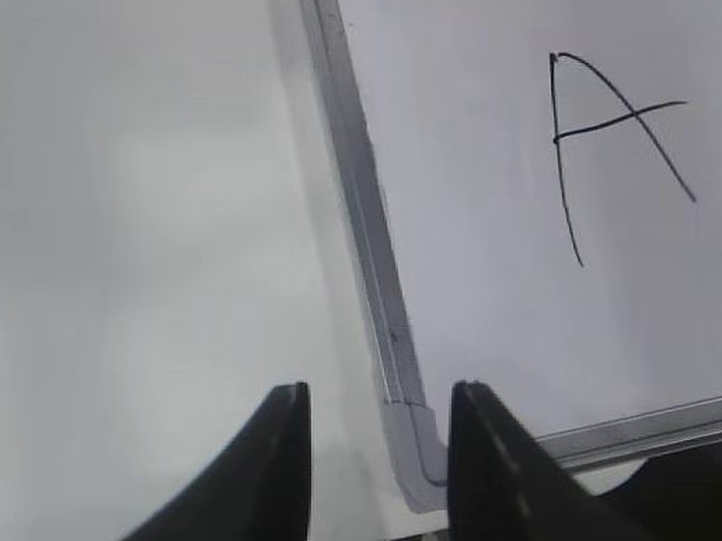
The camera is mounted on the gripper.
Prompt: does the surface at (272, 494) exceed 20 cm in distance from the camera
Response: No.

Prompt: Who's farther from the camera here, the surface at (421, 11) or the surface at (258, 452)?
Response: The surface at (421, 11), by depth.

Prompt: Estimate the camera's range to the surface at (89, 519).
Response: Approximately 32.2 cm.

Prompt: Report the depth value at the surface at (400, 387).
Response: I'd say 33.7 cm.

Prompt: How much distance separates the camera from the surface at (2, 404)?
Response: 32.8 cm from the camera.

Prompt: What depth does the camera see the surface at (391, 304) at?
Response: About 34.3 cm.

